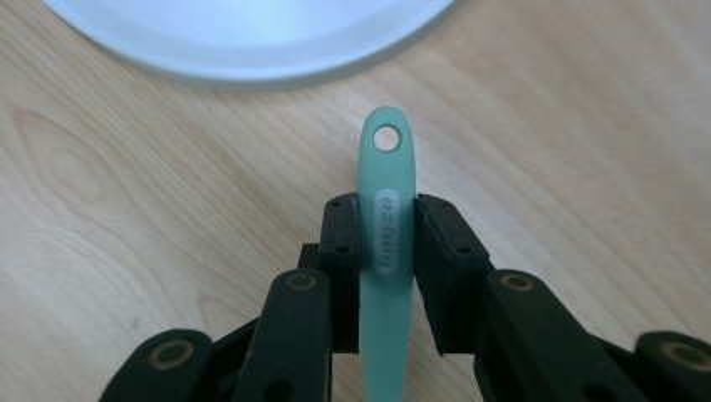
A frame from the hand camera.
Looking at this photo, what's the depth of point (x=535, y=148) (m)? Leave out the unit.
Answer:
0.137
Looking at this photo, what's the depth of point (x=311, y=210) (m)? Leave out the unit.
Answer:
0.137
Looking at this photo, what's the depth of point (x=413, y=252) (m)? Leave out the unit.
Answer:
0.103
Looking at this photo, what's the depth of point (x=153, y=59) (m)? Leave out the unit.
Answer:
0.126
